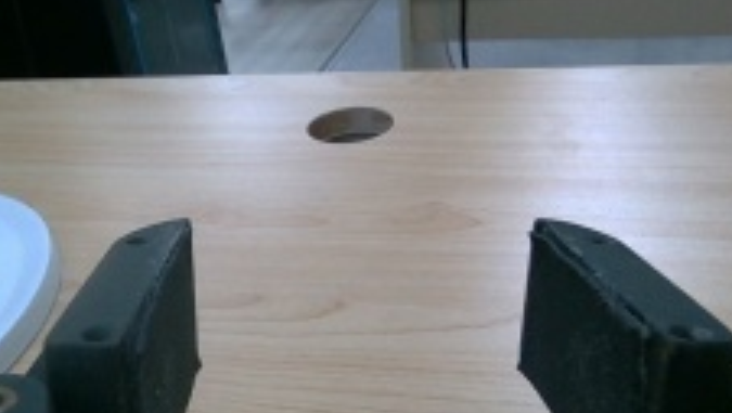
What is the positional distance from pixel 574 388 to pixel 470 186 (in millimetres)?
251

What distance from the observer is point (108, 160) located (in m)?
0.400

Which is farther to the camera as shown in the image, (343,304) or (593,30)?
(593,30)

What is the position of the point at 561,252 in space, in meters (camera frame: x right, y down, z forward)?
(0.025, 0.006, 0.095)

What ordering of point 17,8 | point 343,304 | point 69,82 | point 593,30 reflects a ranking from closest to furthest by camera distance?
point 343,304 < point 69,82 < point 17,8 < point 593,30

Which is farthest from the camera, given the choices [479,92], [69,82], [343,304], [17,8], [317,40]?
[317,40]

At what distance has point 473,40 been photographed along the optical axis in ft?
5.664

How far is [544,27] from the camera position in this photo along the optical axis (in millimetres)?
1517

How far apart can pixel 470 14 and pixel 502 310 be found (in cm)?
135.8

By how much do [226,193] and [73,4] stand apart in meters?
1.305

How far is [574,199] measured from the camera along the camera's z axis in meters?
0.321

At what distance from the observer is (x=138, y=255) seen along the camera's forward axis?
9.1cm

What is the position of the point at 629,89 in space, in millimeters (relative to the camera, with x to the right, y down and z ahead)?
(150, -66, 421)

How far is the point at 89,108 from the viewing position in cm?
47.5

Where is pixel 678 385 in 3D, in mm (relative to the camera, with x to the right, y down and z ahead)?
(32, 18, 73)

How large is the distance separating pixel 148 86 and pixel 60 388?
1.513 feet

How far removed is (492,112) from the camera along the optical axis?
16.08 inches

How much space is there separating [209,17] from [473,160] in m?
1.947

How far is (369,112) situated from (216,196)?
0.118m

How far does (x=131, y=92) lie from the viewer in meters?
0.491

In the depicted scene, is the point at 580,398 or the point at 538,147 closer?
the point at 580,398

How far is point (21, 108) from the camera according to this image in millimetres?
487

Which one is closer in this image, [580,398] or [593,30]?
[580,398]
